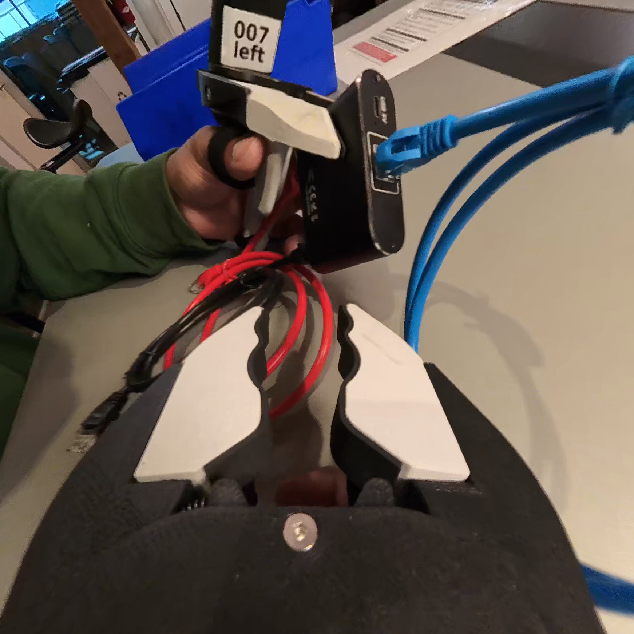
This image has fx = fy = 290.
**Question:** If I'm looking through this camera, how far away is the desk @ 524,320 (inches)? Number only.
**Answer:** 7

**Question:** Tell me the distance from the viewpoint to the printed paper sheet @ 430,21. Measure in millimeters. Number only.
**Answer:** 457

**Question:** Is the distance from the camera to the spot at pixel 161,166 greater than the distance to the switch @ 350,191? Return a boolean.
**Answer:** True

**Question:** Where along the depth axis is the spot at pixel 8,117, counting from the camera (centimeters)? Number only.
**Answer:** 263

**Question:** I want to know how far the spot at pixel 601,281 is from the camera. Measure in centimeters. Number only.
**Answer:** 17

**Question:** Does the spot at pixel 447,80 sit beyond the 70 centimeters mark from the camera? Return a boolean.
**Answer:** False

